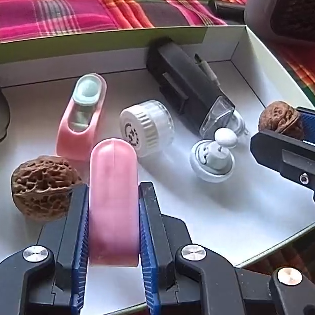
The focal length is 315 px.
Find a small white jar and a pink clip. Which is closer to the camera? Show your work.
Small white jar: pixel (146, 121), depth ~ 15.4 cm
Pink clip: pixel (112, 199), depth ~ 10.6 cm
Depths: 10.6 < 15.4
Closer: pink clip
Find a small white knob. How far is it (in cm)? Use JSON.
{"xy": [214, 155], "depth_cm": 15.5}
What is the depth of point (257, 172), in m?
0.17
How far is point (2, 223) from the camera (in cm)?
13.6
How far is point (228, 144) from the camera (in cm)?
14.9
